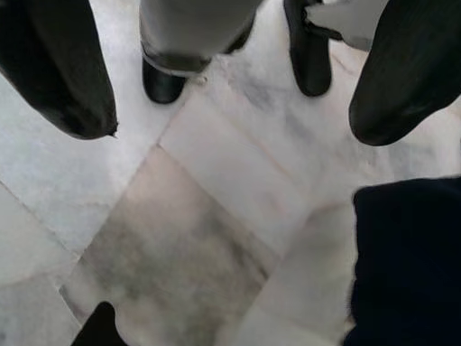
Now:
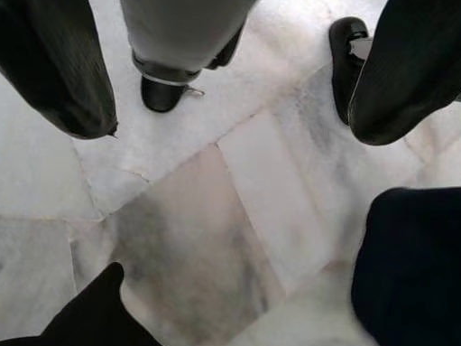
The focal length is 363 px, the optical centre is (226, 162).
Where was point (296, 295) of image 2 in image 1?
[290, 254]
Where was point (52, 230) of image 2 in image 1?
[37, 286]
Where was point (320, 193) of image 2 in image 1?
[279, 152]
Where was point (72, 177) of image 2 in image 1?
[33, 230]
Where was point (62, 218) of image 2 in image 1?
[41, 271]
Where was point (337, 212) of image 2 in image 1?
[302, 163]
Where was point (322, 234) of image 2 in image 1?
[294, 189]
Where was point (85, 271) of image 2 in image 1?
[84, 309]
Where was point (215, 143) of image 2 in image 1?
[157, 144]
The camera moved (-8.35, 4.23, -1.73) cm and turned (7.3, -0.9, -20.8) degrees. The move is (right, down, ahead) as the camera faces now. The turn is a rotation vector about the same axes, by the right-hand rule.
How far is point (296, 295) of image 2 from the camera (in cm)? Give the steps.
In image 1: (290, 254)
Lens distortion: small
Without the rotation = (290, 254) rotated by (-7.3, 0.9, 20.8) degrees = (252, 323)
Parallax in x = 252 - 296 = -44 px
Pixels from centre = 252 - 226 = 26 px
Depth = (focal length * move right - pixels from centre * move ahead) / parallax = (363 * (-8.35) - 26 * (-1.73)) / (-44) = (-3031.05 - (-44.98)) / (-44) = -2986.07 / (-44) = 67.9 cm
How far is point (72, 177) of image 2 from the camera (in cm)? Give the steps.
In image 1: (33, 230)
Lens distortion: small
Without the rotation = (33, 230) rotated by (-7.3, 0.9, 20.8) degrees = (16, 203)
Parallax in x = 16 - 72 = -56 px
Pixels from centre = 16 - 226 = -210 px
Depth = (focal length * move right - pixels from centre * move ahead) / parallax = (363 * (-8.35) - (-210) * (-1.73)) / (-56) = (-3031.05 - 363.3) / (-56) = -3394.35 / (-56) = 60.6 cm
